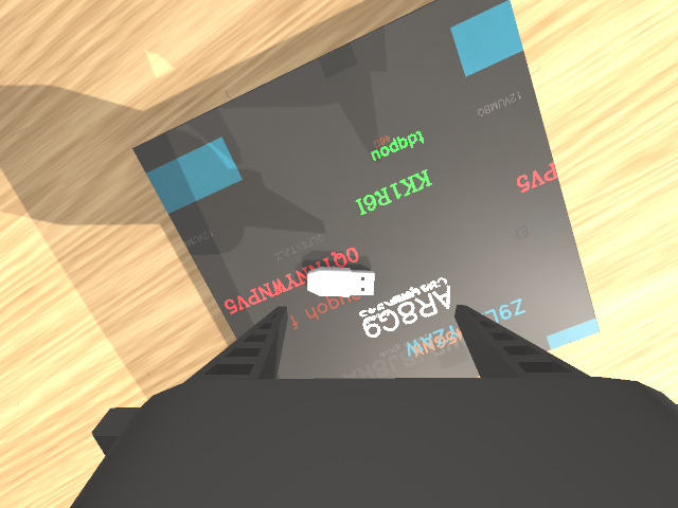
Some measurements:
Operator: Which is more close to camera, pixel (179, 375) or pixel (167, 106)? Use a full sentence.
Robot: For pixel (179, 375) versus pixel (167, 106), closer to the camera is pixel (167, 106).
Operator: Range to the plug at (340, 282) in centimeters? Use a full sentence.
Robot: From the lens, the plug at (340, 282) is about 14.4 cm away.
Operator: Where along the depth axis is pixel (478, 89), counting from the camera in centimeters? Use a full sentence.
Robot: The distance between the lens and pixel (478, 89) is 13.3 cm.
